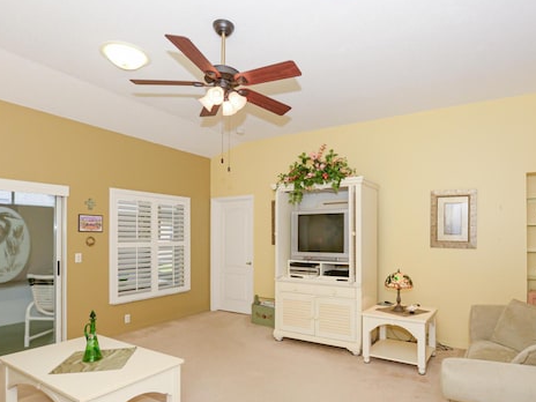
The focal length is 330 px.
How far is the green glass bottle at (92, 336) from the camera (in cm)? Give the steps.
Endpoints: (92, 310), (92, 362)
Physical size ≈ 38.0 cm
Size in the image = 362 − 310 = 52 px
Depth = focal length × physical size ÷ size in the image = 330 × 38.0 ÷ 52 = 241.2 cm
